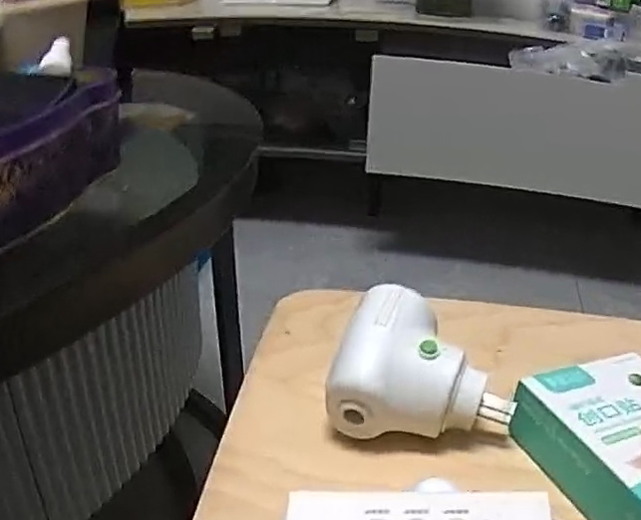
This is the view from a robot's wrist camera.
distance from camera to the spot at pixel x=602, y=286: 131.9 cm
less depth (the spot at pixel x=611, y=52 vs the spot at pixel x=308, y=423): The spot at pixel x=308, y=423
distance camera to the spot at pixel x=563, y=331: 40.7 cm
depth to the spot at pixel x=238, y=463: 30.1 cm
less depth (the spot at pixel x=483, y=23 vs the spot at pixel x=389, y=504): The spot at pixel x=389, y=504
